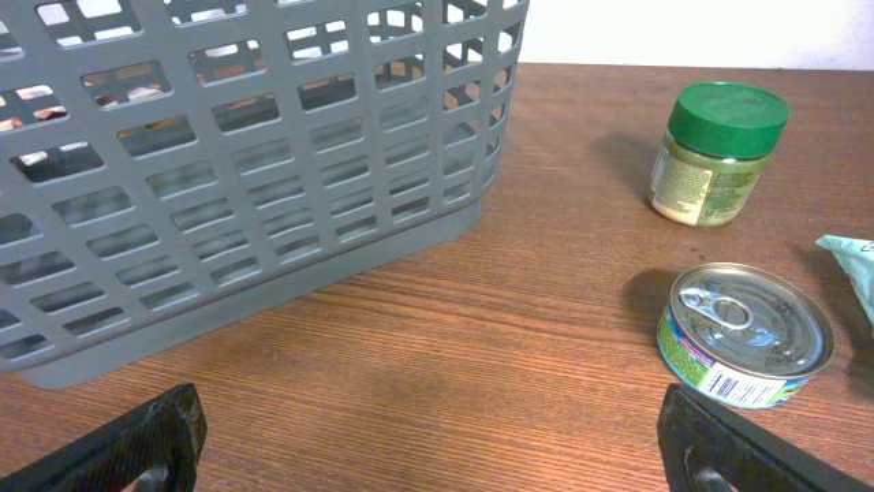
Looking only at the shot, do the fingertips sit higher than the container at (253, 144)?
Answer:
no
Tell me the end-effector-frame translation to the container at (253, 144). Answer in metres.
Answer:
left 0.084; up 0.028; forward 0.134
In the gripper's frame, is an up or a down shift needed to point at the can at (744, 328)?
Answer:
down
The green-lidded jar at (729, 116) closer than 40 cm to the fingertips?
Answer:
yes
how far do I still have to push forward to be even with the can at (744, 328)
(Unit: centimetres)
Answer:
12.0
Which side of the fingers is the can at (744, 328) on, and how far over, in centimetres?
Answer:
right 16.3
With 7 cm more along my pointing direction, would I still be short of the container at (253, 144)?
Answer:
yes
